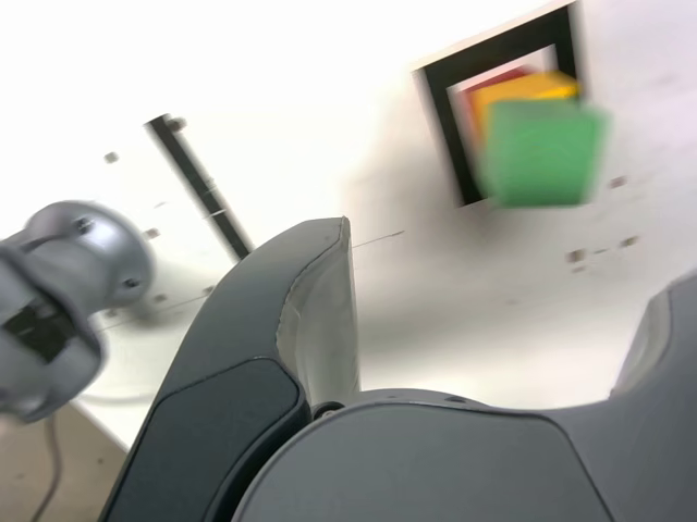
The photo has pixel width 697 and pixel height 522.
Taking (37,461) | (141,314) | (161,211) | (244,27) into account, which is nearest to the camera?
(244,27)

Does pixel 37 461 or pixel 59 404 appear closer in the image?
pixel 59 404

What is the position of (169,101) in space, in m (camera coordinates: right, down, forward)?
(-0.122, -0.111, 0.294)

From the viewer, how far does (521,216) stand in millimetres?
326

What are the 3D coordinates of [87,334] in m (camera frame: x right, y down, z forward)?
(-0.187, 0.053, 0.305)

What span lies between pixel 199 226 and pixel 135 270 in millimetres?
70

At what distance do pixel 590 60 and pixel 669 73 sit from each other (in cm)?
5.0

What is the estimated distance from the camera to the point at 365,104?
287 millimetres

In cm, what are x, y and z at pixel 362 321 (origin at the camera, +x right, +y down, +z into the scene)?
(1.6, 5.5, 39.5)

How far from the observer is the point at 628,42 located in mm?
258

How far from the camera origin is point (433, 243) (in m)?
0.34

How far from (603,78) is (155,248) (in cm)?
35.7

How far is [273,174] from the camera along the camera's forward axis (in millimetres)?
319

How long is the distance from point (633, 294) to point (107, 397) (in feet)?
1.78

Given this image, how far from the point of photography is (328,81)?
0.28 m

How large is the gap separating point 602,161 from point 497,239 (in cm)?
9.1

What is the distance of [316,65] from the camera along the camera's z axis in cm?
27.6

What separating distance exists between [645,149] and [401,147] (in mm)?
169

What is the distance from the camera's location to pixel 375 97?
28.4cm

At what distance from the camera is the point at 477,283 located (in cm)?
36.3

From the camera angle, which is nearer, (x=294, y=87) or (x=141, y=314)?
(x=294, y=87)

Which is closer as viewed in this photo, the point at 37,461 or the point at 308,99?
the point at 308,99

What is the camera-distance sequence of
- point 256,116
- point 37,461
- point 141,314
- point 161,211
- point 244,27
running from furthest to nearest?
point 37,461, point 141,314, point 161,211, point 256,116, point 244,27
